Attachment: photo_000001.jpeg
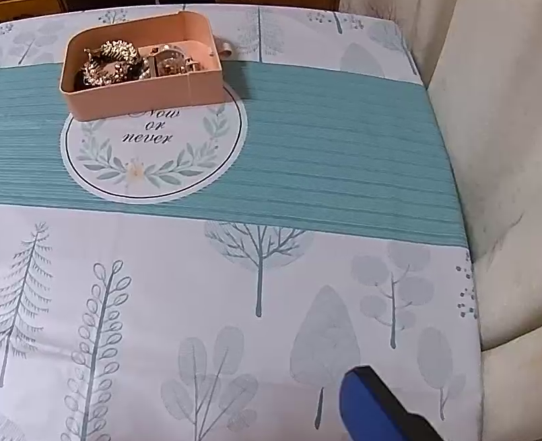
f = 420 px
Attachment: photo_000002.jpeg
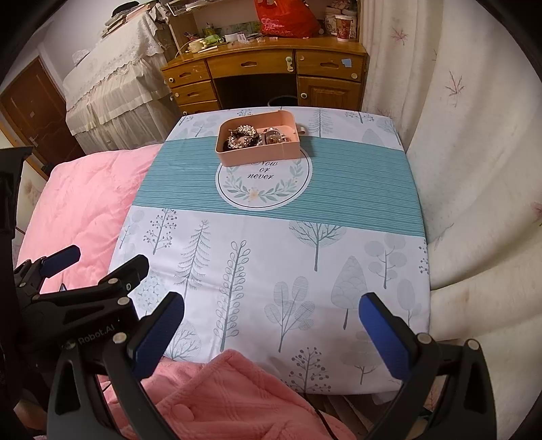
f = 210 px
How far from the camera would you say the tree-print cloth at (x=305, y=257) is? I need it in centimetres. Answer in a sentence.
The scene depth at the tree-print cloth at (x=305, y=257) is 33.2 centimetres.

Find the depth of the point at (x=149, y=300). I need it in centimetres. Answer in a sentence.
The point at (x=149, y=300) sits 33.3 centimetres from the camera.

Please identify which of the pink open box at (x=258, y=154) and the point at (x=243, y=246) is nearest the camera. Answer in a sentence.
Between the pink open box at (x=258, y=154) and the point at (x=243, y=246), the one closer to the camera is the point at (x=243, y=246).

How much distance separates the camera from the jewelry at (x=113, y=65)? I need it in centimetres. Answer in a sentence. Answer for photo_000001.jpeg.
The jewelry at (x=113, y=65) is at a depth of 45.2 centimetres.

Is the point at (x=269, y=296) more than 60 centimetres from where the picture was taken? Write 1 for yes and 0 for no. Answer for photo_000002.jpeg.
0

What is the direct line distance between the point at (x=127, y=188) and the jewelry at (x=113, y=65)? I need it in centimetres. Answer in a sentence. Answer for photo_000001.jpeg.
The point at (x=127, y=188) and the jewelry at (x=113, y=65) sit about 17.9 centimetres from each other.

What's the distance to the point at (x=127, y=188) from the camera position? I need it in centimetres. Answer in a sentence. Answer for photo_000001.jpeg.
Relative to the camera, the point at (x=127, y=188) sits at a depth of 38.4 centimetres.

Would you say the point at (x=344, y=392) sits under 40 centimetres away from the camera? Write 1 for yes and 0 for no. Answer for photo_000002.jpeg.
1

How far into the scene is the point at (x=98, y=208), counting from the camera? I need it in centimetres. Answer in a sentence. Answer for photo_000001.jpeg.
Measured from the camera, the point at (x=98, y=208) is 36.9 centimetres away.

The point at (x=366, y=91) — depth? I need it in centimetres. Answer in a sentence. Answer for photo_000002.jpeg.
By my estimate, the point at (x=366, y=91) is 71.1 centimetres from the camera.

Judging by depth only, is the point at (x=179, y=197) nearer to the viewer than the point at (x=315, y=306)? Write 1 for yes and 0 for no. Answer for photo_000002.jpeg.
0

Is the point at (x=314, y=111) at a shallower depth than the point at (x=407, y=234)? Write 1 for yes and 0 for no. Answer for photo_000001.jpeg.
0

